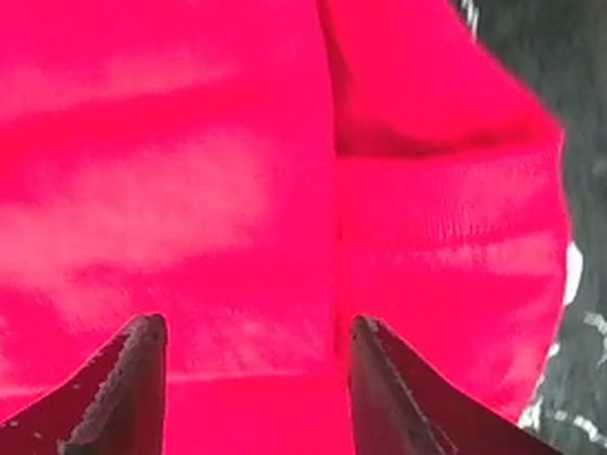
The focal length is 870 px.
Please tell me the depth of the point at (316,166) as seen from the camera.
around 0.205 m
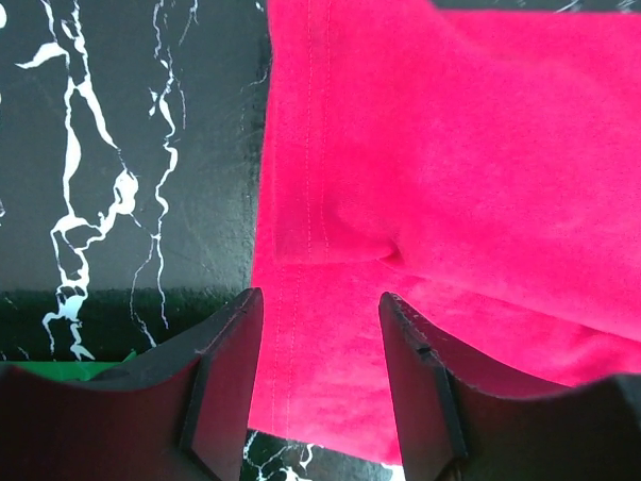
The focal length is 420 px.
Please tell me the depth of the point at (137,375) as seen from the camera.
around 0.072 m
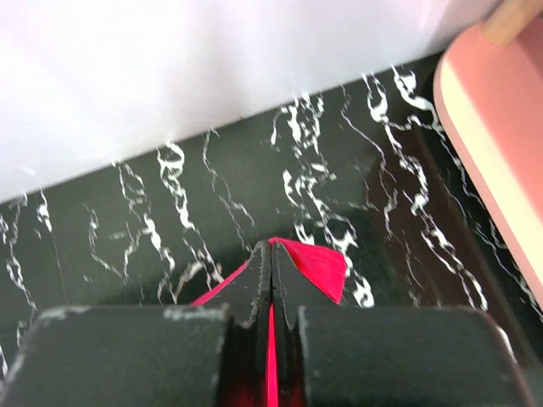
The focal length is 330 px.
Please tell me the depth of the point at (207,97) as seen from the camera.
around 0.288 m
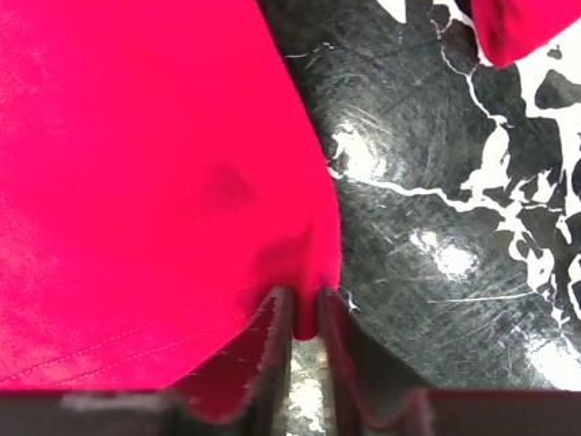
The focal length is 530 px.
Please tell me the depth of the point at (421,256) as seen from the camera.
around 0.151 m
